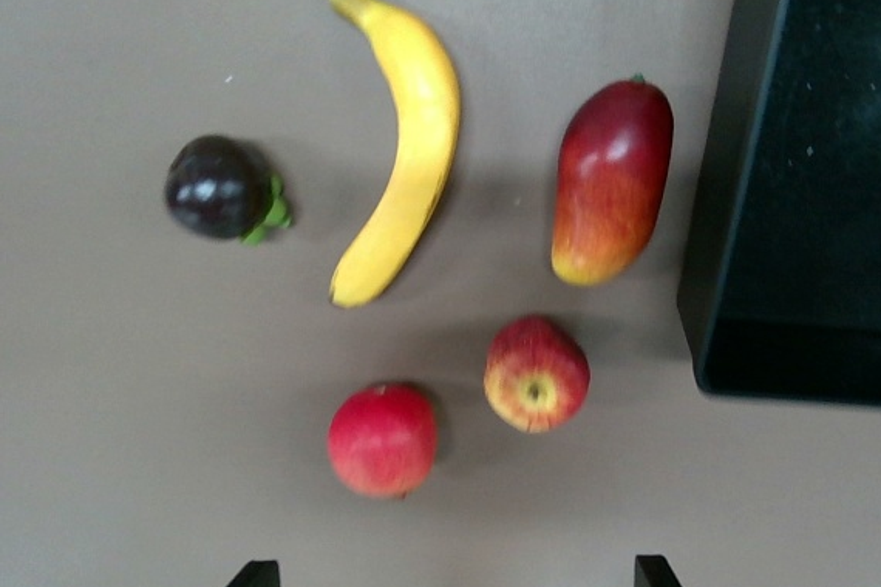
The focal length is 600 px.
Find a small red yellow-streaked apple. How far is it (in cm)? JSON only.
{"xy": [382, 430], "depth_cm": 39.9}
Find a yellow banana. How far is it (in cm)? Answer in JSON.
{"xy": [410, 53], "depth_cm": 32.7}
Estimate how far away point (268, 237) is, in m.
0.406
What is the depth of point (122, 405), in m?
0.471
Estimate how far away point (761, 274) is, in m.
0.401
